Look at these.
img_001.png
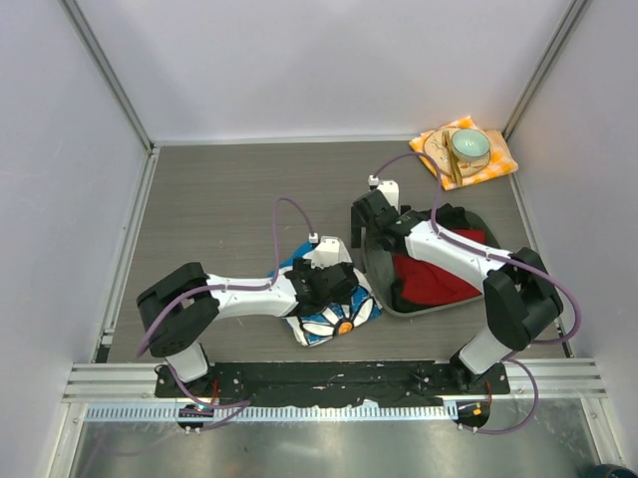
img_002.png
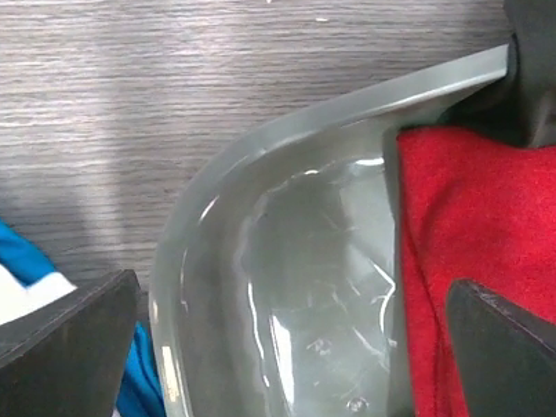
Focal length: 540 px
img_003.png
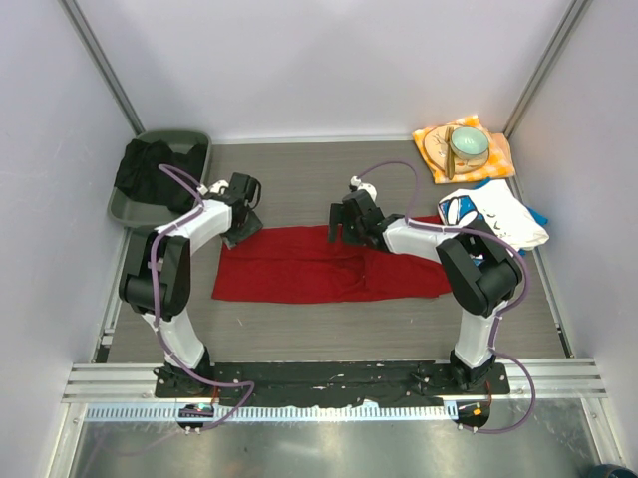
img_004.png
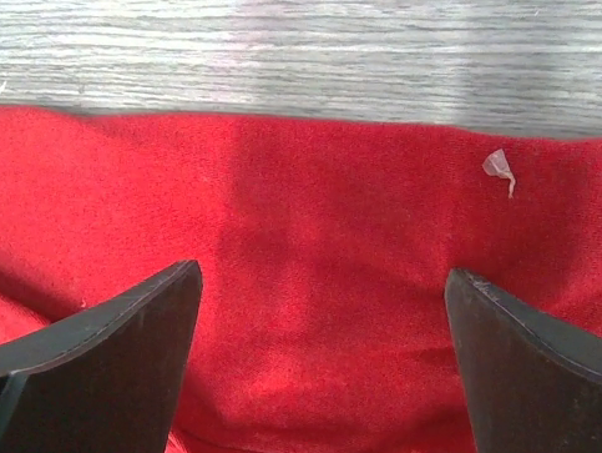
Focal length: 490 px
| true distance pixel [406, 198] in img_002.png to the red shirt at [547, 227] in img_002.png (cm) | 5.4 |
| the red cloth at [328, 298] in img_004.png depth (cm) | 16.3 |
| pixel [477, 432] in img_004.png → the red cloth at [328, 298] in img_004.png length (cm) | 6.3 |
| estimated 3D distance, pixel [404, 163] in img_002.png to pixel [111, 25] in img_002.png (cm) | 12.5 |
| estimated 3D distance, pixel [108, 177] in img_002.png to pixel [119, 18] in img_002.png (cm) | 6.2 |
